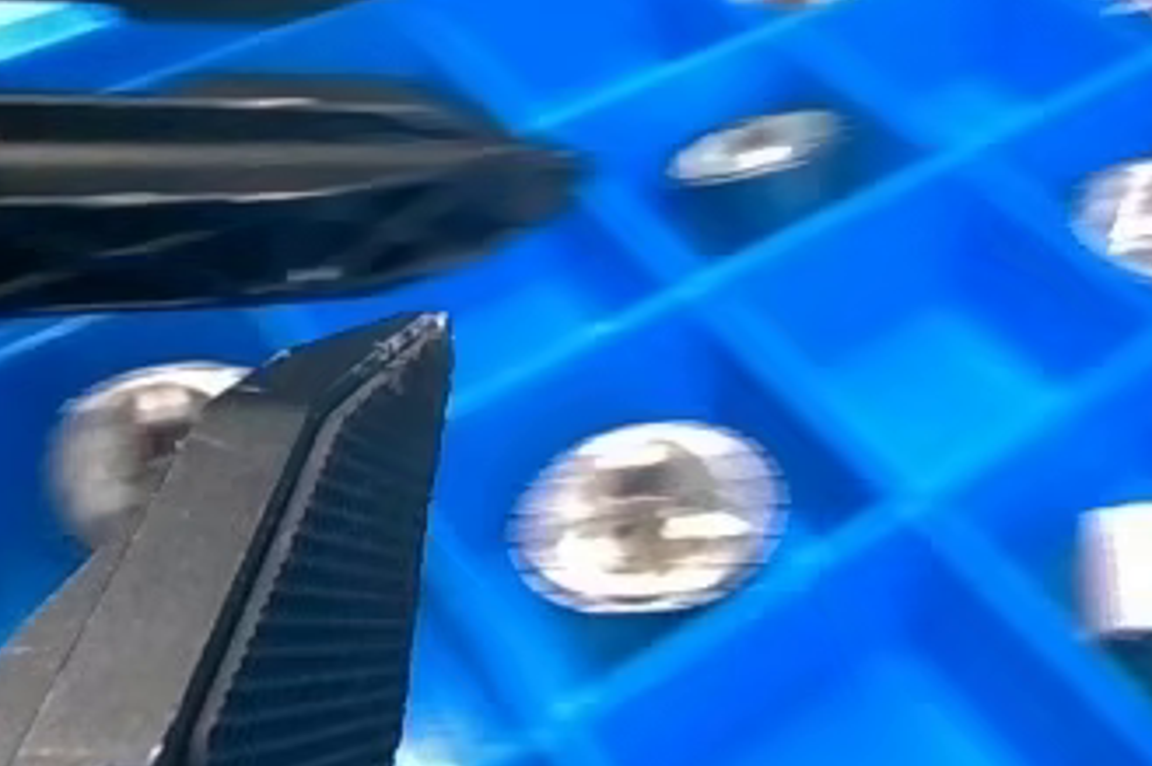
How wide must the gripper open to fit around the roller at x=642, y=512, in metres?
~0.040 metres.
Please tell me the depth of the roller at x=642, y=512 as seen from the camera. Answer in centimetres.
~19.7 centimetres.
